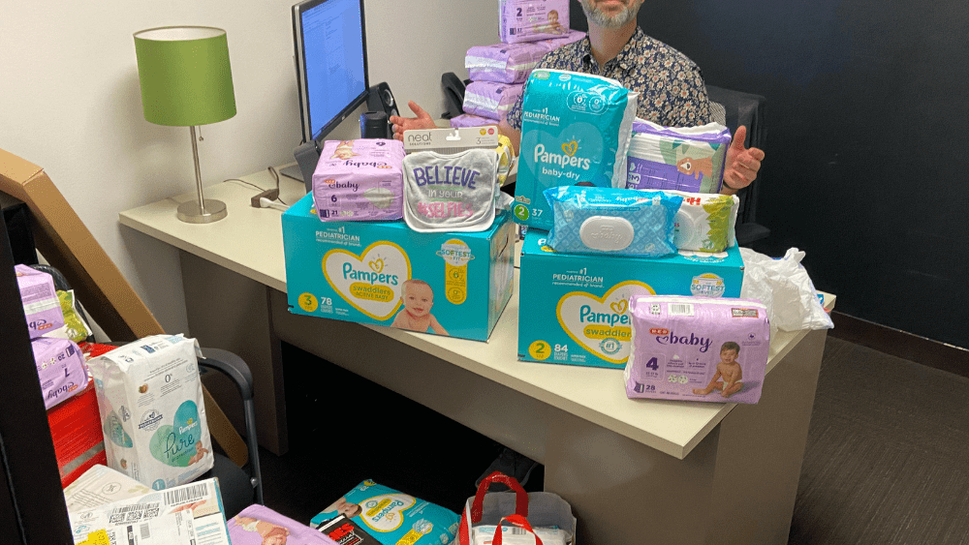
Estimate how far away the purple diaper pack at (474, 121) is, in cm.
298.6
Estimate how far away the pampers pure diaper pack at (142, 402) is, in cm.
161.8
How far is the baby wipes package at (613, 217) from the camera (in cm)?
147.7
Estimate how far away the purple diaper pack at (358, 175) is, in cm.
160.8
